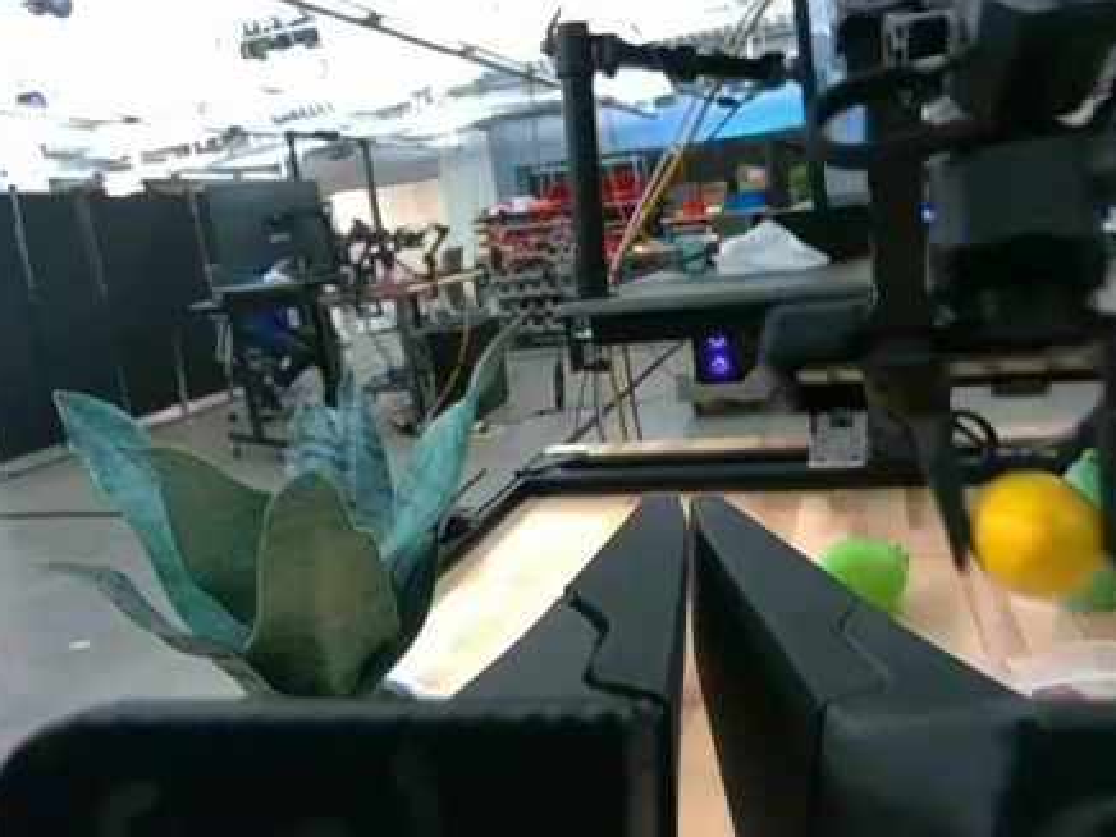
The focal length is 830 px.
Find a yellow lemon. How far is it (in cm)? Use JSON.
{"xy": [1037, 528], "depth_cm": 28.4}
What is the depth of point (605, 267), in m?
1.249
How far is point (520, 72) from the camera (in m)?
5.088
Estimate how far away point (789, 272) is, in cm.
125.6
